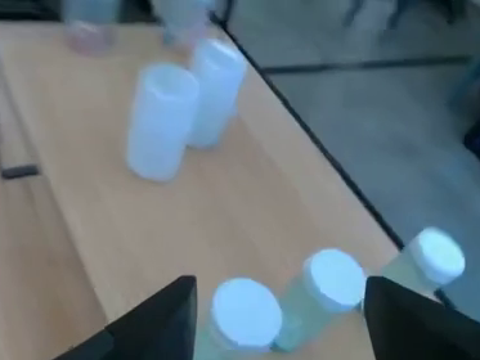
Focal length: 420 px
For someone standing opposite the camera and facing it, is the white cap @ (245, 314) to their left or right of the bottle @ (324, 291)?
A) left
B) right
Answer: B) right
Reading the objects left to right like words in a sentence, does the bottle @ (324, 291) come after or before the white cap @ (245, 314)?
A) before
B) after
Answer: B) after
